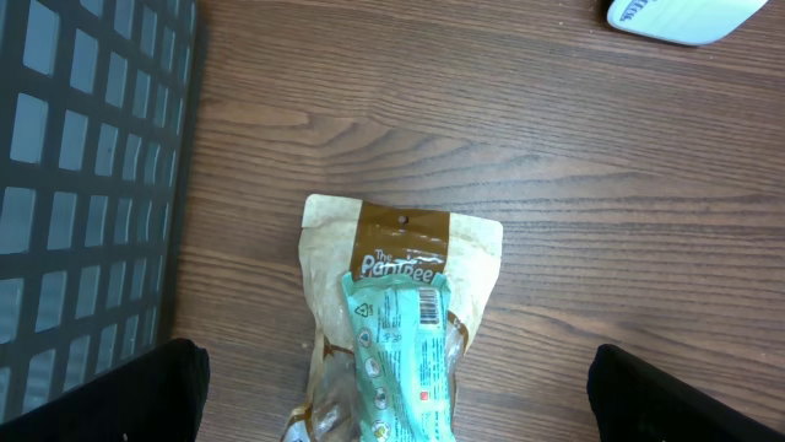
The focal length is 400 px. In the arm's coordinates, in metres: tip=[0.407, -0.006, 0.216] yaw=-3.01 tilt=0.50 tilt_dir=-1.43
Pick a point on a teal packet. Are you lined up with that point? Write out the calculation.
Teal packet: pixel (399, 306)
Spot straight below the gripper: (393, 281)
Gap right in the picture ≈ 0.004 m
Gap up in the picture ≈ -0.016 m
Picture right, in the arm's axes = (cos(yaw), sin(yaw)) = (cos(-3.01), sin(-3.01)) = (-0.991, -0.131)
Picture up, in the arm's axes = (-sin(yaw), cos(yaw)) = (0.131, -0.991)
Move = gap right · picture right + gap up · picture up = 0.004 · (-0.991, -0.131) + (-0.016) · (0.131, -0.991) = (-0.006, 0.015) m
Target = tip + move = (0.407, -0.006) + (-0.006, 0.015) = (0.401, 0.009) m
Distance to move = √((-0.006)² + 0.015²) = 0.016 m
Lined up (within 0.02 m)? 0.016 < 0.02, so yes
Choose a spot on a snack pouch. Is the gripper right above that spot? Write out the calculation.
Snack pouch: pixel (405, 251)
Spot straight below the gripper: (393, 281)
Gap right in the picture ≈ 0.008 m
Gap up in the picture ≈ 0.020 m
Picture right, in the arm's axes = (cos(yaw), sin(yaw)) = (cos(-3.01), sin(-3.01)) = (-0.991, -0.131)
Picture up, in the arm's axes = (-sin(yaw), cos(yaw)) = (0.131, -0.991)
Move = gap right · picture right + gap up · picture up = 0.008 · (-0.991, -0.131) + 0.020 · (0.131, -0.991) = (-0.005, -0.021) m
Target = tip + move = (0.407, -0.006) + (-0.005, -0.021) = (0.402, -0.027) m
Distance to move = √((-0.005)² + (-0.021)²) = 0.022 m
Lined up (within 0.02 m)? 0.022 ≥ 0.02, so no
